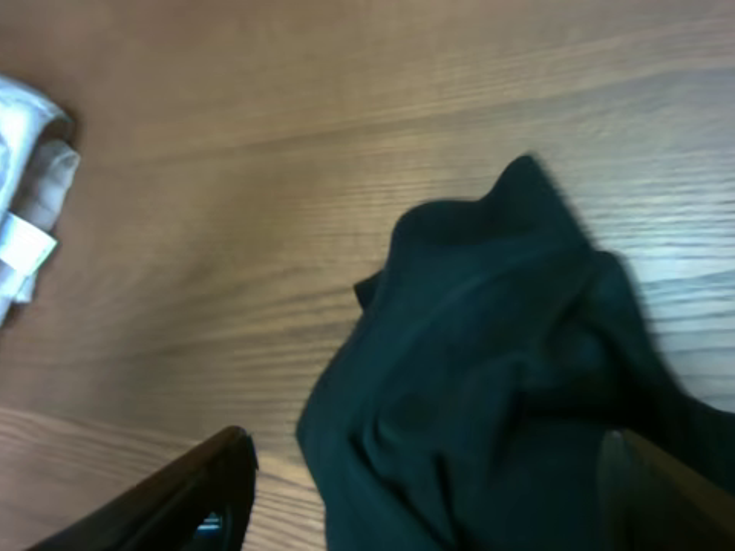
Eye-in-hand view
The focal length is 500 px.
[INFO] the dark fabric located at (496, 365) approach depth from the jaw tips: 13.7 cm
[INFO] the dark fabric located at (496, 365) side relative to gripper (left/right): right
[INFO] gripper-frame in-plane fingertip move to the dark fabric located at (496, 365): 3.5 cm to the right; 7.5 cm down
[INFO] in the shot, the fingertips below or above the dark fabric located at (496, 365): below
